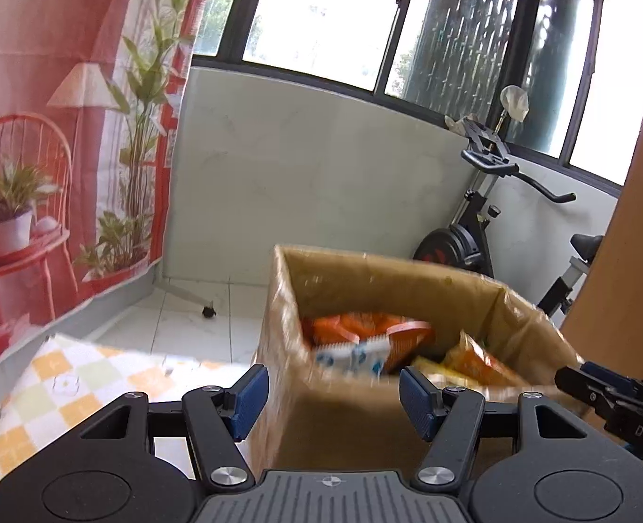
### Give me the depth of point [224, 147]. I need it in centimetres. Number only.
131.0

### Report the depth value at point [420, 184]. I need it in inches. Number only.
65.2

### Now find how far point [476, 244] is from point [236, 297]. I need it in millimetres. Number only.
1052

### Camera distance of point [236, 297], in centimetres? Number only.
146.5

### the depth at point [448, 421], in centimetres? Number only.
7.7

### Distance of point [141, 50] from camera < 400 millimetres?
No

